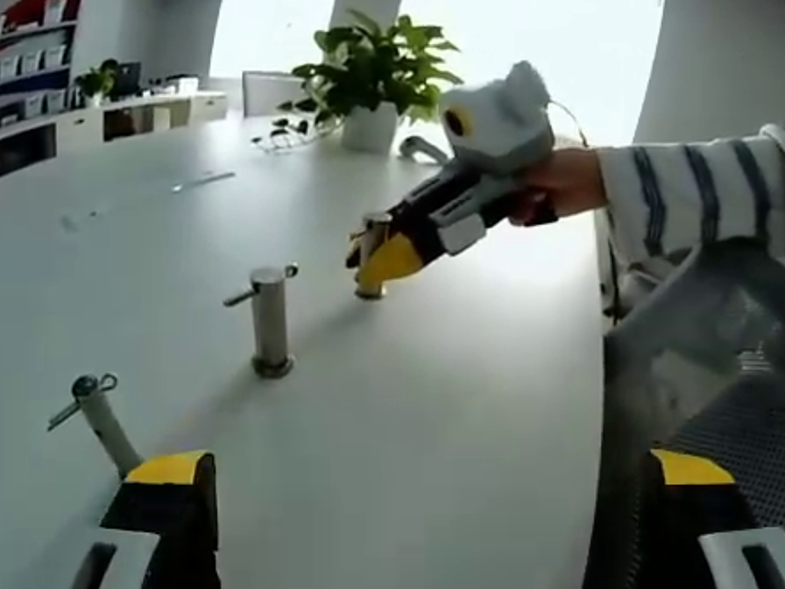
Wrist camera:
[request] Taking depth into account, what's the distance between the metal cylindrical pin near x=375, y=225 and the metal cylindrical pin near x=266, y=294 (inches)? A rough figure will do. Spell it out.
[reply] four inches
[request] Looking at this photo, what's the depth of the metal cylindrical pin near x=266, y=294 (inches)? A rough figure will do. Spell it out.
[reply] seven inches
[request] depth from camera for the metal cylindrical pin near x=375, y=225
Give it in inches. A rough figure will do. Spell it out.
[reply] eleven inches
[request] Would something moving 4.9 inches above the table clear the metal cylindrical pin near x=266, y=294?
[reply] yes
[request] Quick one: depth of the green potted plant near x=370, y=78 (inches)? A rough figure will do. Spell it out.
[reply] thirty inches
